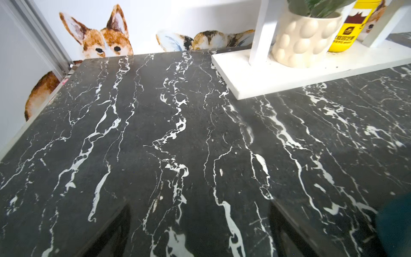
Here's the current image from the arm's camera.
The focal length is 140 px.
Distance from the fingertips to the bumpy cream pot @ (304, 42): 0.318 meters.
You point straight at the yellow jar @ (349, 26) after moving 0.309 meters to the right and 0.123 meters up.
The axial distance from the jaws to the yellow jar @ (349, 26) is 0.291 meters.
